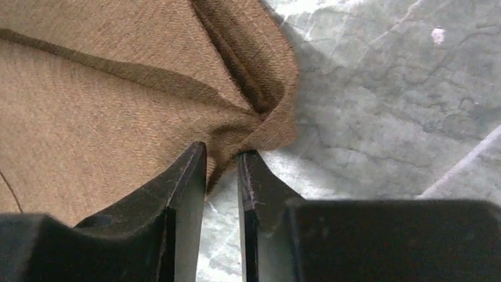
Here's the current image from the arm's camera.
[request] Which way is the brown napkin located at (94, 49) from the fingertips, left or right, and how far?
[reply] Left by 6.9 centimeters.
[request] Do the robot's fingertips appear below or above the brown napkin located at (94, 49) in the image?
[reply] Below.
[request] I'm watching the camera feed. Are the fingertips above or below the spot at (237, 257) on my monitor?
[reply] Above.
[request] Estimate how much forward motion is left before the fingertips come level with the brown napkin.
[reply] Around 6.6 centimeters.
